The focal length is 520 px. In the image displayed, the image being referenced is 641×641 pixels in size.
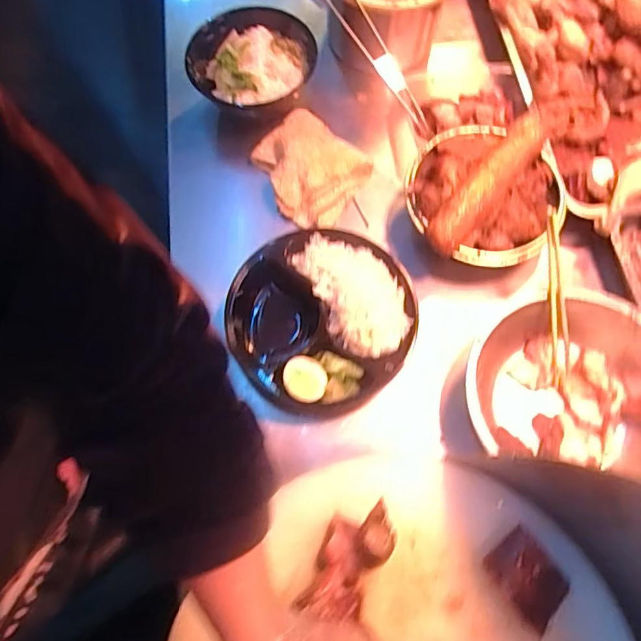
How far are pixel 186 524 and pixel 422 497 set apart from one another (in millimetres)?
281

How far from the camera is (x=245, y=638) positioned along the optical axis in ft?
1.07

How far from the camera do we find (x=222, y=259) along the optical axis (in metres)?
0.65

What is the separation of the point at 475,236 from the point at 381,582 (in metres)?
0.38

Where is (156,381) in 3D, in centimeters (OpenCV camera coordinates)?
(-9.0, 3.4, 28.8)

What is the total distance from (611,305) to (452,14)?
53.2 cm

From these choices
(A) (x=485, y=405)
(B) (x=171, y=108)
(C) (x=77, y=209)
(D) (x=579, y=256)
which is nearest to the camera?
(C) (x=77, y=209)

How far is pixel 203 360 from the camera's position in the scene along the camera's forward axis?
31.5 cm

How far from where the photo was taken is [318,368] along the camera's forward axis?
0.56m

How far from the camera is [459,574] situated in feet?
1.59

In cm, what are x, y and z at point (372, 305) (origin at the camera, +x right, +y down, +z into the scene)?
(5.9, -1.6, 58.2)

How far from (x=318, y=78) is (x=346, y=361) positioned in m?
0.47

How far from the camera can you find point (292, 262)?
63.2cm

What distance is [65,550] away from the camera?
390mm

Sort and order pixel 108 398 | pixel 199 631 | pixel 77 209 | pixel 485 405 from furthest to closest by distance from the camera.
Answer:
pixel 485 405
pixel 199 631
pixel 108 398
pixel 77 209

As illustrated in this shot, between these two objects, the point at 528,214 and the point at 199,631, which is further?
the point at 528,214

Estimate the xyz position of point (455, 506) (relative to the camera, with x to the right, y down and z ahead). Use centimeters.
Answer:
(13.5, 18.6, 51.9)

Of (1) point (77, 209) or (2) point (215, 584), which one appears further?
(2) point (215, 584)

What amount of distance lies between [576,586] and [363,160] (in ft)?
1.74

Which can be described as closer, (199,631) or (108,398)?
(108,398)

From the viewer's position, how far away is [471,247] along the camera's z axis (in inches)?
23.37

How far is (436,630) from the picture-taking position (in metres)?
0.47

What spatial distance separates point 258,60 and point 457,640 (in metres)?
0.71
